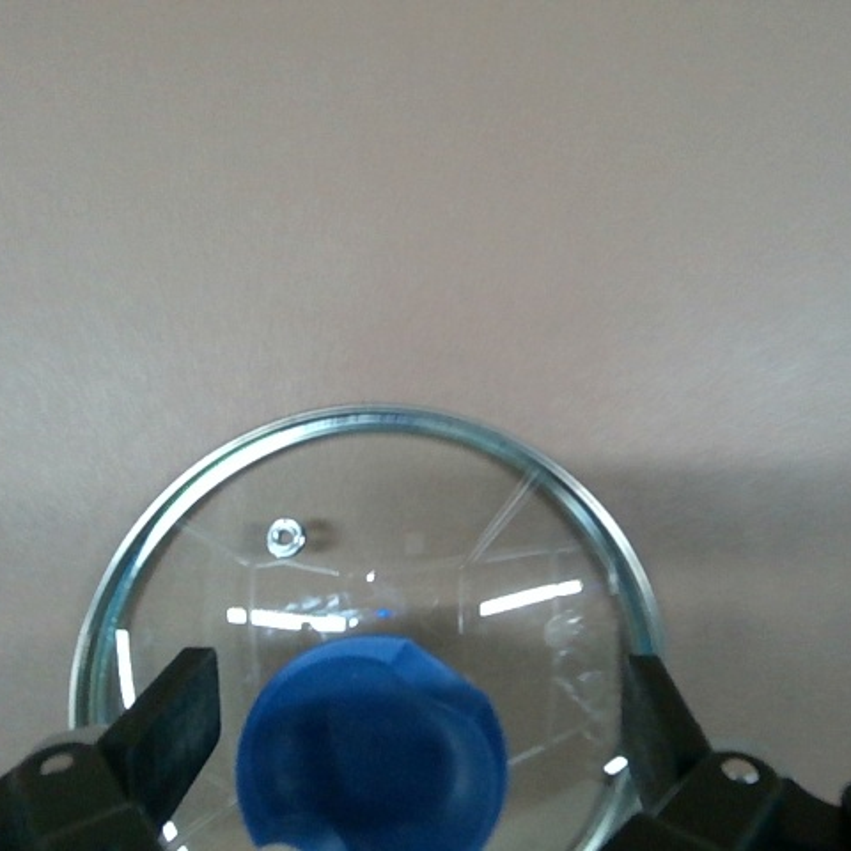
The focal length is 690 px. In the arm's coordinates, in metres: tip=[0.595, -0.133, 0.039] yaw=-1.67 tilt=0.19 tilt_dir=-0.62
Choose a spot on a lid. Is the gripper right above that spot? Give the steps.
Lid: at (339, 523)
Where the gripper would land: (421, 692)
Error right in the picture ≈ -0.024 m
Error up in the picture ≈ 0.039 m
Picture right, in the arm's axes = (cos(yaw), sin(yaw)) = (cos(-1.67), sin(-1.67)) = (-0.099, -0.995)
Picture up, in the arm's axes = (-sin(yaw), cos(yaw)) = (0.995, -0.099)
Move = error right * picture right + error up * picture up = -0.024 * (-0.099, -0.995) + 0.039 * (0.995, -0.099) = (0.041, 0.020) m
New position = tip + move = (0.595, -0.133) + (0.041, 0.020) = (0.636, -0.113) m
Distance to move = sqrt(0.041^2 + 0.020^2) = 0.046 m
Lined up (within 0.02 m)? 0.046 >= 0.02, so no
